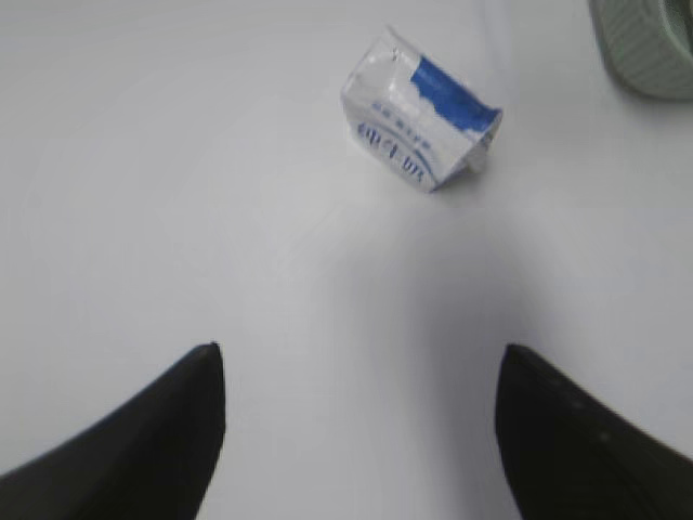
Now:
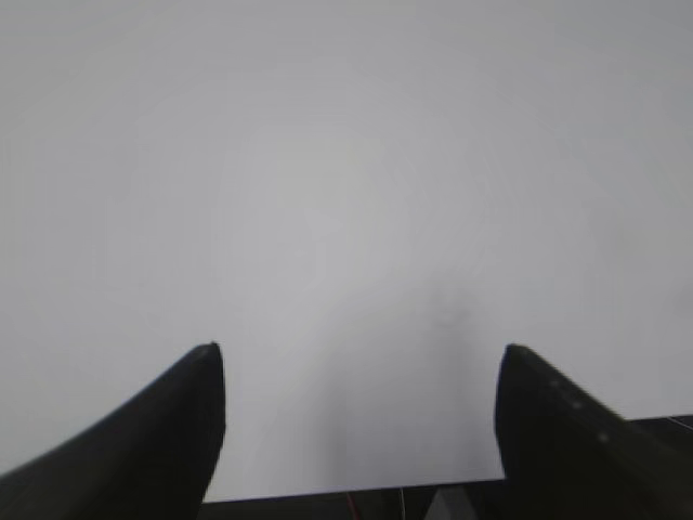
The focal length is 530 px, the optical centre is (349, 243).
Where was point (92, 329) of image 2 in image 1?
out of view
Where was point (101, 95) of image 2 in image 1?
hidden
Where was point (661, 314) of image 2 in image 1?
out of view
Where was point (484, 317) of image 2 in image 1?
out of view
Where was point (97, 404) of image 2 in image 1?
out of view
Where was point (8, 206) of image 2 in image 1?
out of view
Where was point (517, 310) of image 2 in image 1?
out of view
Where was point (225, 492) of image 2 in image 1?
out of view
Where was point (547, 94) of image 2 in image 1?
hidden
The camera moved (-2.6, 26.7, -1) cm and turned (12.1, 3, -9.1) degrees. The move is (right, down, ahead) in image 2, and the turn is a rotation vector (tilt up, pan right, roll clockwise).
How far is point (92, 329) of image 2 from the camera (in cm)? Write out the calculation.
In image 1: out of view, so can't triangulate
Depth ~ 30.2 cm
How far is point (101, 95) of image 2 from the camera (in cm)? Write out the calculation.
In image 1: hidden, so can't triangulate
Depth ~ 32.9 cm
